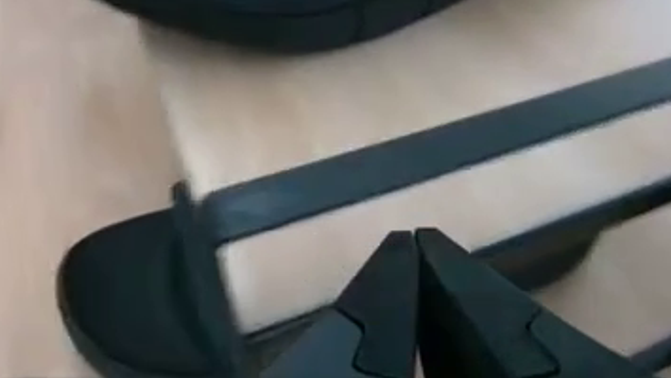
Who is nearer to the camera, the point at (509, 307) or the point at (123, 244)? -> point at (509, 307)
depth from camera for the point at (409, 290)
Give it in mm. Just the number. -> 80
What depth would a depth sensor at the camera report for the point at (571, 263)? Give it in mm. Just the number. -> 295
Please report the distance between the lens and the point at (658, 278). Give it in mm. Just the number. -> 296
